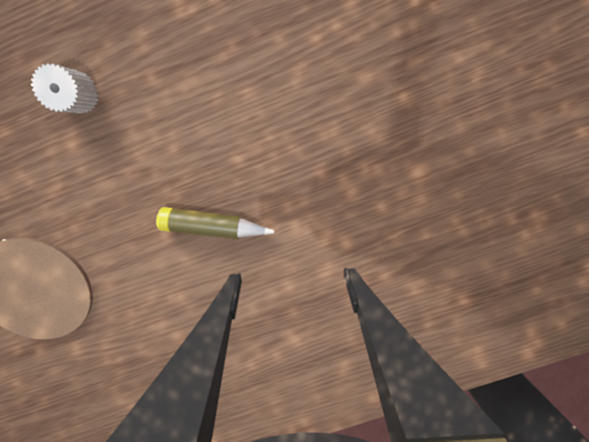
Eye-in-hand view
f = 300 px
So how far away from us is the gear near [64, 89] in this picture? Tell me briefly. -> Its depth is about 7.6 inches.
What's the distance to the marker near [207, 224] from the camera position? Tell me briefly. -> Maybe 9.0 inches.
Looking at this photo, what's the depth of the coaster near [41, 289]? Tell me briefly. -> It's about 9.9 inches away.
